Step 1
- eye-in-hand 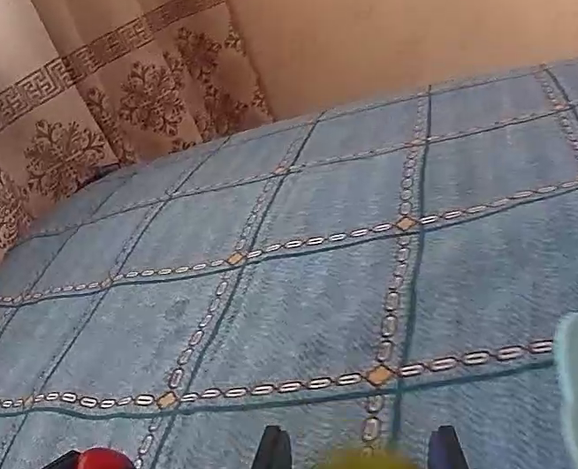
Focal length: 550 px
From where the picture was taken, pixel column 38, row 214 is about 73cm away.
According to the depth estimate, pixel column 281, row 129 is 62cm from the camera.
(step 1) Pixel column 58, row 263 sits 51cm from the camera.
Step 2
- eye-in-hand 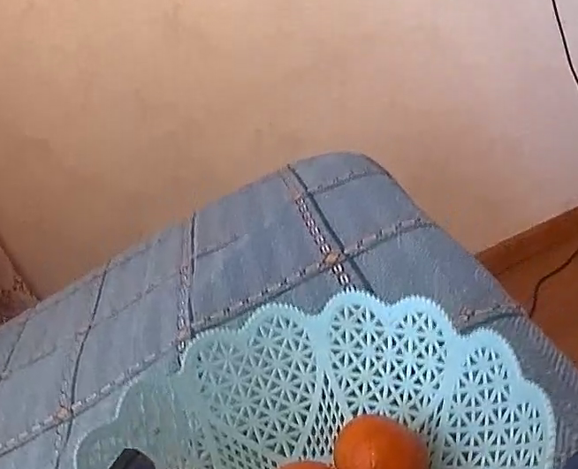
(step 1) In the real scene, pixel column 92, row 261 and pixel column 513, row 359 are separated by 39cm, point to point.
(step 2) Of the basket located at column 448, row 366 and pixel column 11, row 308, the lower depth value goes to the basket located at column 448, row 366.
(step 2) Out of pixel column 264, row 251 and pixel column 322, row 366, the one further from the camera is pixel column 264, row 251.
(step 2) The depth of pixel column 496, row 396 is 19cm.
